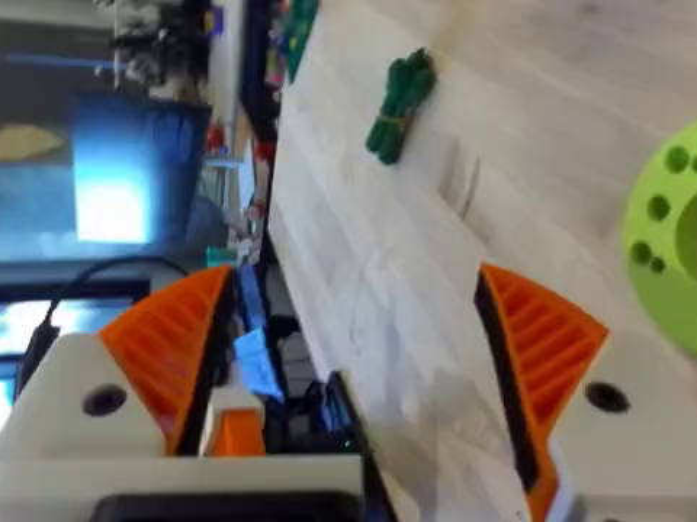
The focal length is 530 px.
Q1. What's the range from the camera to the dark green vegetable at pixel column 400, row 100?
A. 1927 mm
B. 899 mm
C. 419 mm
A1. C.

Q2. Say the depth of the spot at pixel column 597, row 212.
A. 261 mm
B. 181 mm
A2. A.

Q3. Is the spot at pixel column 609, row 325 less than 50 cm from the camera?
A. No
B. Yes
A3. B.

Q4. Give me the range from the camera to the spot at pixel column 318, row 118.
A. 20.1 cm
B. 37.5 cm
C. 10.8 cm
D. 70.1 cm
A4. D.

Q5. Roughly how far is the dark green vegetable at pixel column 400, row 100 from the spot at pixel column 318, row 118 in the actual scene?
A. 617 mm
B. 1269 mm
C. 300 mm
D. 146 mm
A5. C.

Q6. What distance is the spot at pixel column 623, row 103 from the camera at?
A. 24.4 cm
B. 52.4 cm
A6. A.

